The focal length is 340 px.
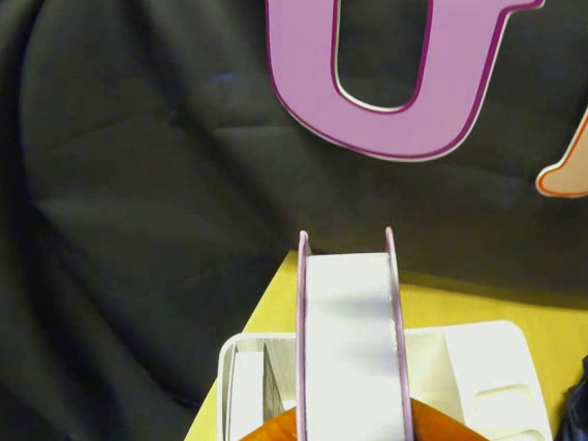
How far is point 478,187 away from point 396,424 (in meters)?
0.396

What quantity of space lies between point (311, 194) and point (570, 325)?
0.620 metres

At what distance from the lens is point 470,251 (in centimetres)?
49.3

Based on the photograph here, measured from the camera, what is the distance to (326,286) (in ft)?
0.441

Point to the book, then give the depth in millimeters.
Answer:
(354, 417), 94 millimeters

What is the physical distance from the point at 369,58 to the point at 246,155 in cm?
24.8

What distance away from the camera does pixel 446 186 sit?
1.364 feet

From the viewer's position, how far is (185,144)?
494 millimetres

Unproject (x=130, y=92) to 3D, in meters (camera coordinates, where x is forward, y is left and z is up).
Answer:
(0.407, 0.245, 0.213)

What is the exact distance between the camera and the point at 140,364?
54.3 centimetres

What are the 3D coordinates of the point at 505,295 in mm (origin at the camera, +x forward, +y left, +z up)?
(556, -427, -168)

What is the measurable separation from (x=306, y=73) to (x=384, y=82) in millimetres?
97

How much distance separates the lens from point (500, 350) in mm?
282

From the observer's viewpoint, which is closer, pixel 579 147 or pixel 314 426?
pixel 314 426

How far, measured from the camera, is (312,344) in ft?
0.388

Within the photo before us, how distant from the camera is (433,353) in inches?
12.92

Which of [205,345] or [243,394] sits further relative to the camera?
[205,345]

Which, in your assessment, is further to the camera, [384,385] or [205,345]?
[205,345]

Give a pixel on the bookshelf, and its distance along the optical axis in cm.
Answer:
(489, 386), 25.5 cm
